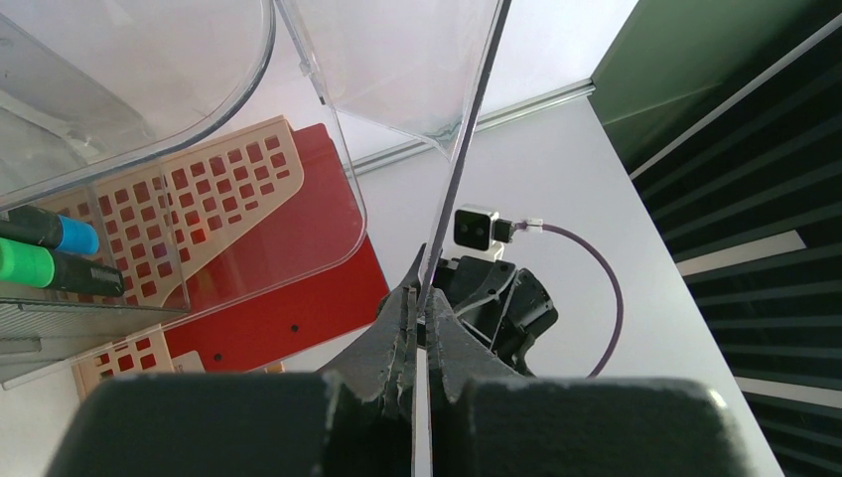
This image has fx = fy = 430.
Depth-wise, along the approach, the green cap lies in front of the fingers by 6.7 centimetres.
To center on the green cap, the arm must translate left.
